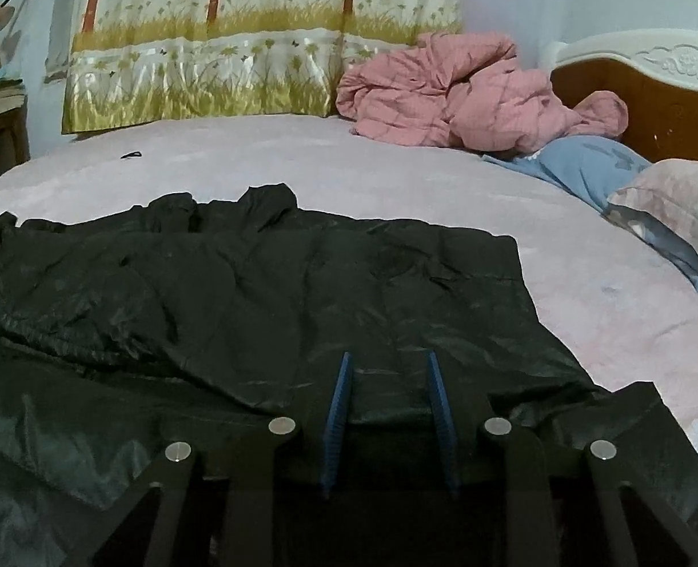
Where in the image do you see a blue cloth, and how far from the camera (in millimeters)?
(591, 169), 553 millimeters

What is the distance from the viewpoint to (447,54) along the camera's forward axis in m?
0.826

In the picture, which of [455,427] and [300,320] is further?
[300,320]

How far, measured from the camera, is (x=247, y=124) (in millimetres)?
975

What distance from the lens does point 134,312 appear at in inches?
7.00

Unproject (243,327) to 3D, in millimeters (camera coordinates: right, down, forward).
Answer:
(-59, 25, 189)

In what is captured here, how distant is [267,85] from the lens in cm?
112.3

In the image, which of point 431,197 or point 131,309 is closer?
point 131,309

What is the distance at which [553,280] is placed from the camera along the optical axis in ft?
1.002

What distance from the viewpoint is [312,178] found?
1.787ft

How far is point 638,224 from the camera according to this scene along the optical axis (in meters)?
0.420

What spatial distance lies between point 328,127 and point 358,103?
0.505 ft

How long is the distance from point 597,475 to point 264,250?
0.247m

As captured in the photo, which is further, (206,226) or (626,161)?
(626,161)

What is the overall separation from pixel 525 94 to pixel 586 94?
491mm

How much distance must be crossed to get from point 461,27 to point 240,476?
1.485 meters

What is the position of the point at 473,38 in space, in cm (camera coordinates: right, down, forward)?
(34.6, -72.6, 80.6)

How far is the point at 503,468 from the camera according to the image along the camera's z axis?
64mm
